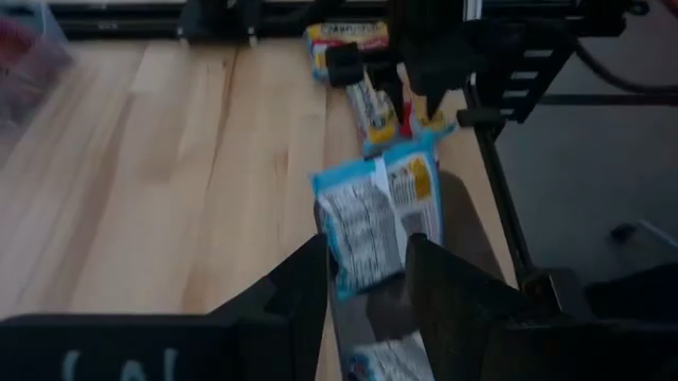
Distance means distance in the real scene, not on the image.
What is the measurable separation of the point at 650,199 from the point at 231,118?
5.754ft

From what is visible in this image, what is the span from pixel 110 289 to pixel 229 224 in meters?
0.13

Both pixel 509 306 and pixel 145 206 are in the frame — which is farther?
pixel 145 206

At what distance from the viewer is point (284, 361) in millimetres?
54

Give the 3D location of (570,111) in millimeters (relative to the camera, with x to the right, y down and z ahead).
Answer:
(1147, -412, 1701)

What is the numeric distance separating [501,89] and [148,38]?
2.064ft

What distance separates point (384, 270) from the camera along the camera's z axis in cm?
33.4

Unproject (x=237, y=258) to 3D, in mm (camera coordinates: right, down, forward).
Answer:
(-108, 68, 358)

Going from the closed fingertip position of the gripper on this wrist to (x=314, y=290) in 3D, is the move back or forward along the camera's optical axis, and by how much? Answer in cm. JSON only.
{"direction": "back", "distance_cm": 3.3}

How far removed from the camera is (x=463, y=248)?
14.29 inches

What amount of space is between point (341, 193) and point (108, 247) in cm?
26.3

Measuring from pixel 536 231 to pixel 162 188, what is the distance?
53.89 inches

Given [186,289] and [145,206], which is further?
[145,206]

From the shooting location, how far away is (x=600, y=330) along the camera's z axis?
0.04 m

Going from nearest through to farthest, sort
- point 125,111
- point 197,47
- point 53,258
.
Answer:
point 53,258 < point 125,111 < point 197,47

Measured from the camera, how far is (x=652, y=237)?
1.34m

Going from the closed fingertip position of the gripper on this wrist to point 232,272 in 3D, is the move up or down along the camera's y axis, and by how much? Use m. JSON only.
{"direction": "down", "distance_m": 0.061}

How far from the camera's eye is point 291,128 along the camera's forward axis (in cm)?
45.5

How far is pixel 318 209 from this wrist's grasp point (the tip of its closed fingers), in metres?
0.20

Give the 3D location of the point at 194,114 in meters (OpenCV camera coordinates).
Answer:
(-0.201, -0.108, 0.468)

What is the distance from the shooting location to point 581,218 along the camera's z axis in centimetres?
137.8

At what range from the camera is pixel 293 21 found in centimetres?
53.9

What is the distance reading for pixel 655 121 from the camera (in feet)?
5.50

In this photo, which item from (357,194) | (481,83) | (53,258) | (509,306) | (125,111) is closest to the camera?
(509,306)

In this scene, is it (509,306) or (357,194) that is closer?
(509,306)

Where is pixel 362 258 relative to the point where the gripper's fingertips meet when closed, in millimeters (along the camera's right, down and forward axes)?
(10, 42, 213)
